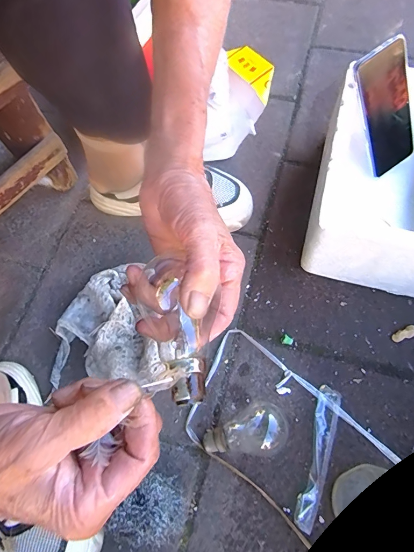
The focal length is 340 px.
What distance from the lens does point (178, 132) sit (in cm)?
25.0

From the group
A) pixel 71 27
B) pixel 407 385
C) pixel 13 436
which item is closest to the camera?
pixel 13 436

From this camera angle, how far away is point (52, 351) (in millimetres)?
459

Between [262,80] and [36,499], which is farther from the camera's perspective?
[262,80]

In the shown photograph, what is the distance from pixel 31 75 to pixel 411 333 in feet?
1.635

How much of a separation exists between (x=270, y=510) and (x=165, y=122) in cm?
40.8

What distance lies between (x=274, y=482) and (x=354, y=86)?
0.504m

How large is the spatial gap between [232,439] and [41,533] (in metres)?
0.211

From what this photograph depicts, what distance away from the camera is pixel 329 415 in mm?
414

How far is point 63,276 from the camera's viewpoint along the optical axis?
19.99 inches

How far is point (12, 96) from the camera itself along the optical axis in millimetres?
403

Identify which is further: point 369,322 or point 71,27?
point 369,322

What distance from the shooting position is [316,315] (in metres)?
0.469

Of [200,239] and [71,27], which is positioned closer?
[200,239]

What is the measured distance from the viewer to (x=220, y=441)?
1.282 ft

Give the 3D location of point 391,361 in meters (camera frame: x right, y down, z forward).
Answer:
(0.237, 0.110, 0.442)

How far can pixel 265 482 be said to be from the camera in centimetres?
39.3

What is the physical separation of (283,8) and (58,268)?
29.04 inches

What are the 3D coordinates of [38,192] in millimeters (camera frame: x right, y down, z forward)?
(-280, -139, 571)

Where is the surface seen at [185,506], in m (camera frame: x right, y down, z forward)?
(-0.024, 0.253, 0.378)

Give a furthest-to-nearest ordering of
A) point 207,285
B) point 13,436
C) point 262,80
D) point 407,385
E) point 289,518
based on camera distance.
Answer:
point 262,80 → point 407,385 → point 289,518 → point 207,285 → point 13,436

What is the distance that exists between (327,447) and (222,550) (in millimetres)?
158

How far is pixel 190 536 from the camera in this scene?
377mm
